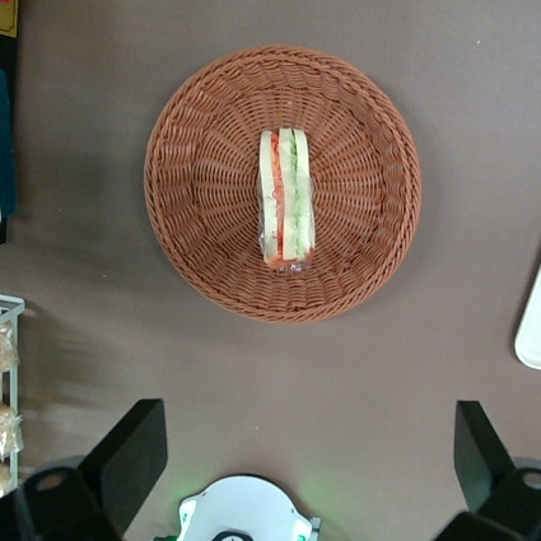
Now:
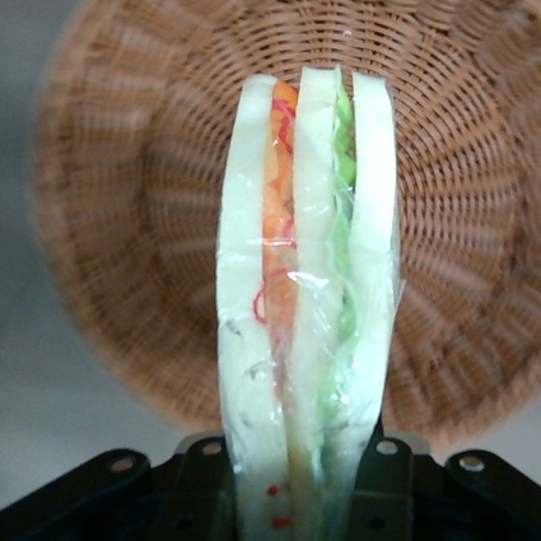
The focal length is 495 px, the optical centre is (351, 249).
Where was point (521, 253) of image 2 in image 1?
[384, 208]
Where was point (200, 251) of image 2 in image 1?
[220, 213]
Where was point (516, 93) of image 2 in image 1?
[371, 129]
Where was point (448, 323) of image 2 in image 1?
[352, 247]
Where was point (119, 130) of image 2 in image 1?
[183, 153]
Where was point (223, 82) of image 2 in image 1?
[231, 128]
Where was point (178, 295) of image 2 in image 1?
[212, 237]
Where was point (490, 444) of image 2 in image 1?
[385, 320]
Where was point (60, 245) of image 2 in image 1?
[157, 208]
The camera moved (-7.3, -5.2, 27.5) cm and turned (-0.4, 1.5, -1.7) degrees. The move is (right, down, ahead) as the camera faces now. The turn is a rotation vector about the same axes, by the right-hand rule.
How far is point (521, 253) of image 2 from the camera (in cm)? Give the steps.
Same point in image 1: (384, 208)
Lens distortion: small
With the camera's turn undone = (384, 208) rotated by (0.4, -1.5, 1.7) degrees = (372, 205)
Disparity in x = 372 − 521 = -149 px
Pixels from centre = 372 − 351 = 21 px
Depth = (focal length × move right − pixels from centre × move ahead) ÷ disparity = (495 × (-7.3) − 21 × 27.5) ÷ (-149) = (-3613.5 − 577.5) ÷ (-149) = -4191 ÷ (-149) = 28.1 cm
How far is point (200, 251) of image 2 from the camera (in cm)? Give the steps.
Same point in image 1: (220, 213)
Lens distortion: small
With the camera's turn undone = (220, 213) rotated by (0.4, -1.5, 1.7) degrees = (207, 205)
Disparity in y = 205 − 251 = -46 px
Pixels from centre = 205 − 249 = -44 px
Depth = (focal length × move down − pixels from centre × move ahead) ÷ disparity = (495 × (-5.2) − (-44) × 27.5) ÷ (-46) = (-2574 − (-1210)) ÷ (-46) = -1364 ÷ (-46) = 29.7 cm
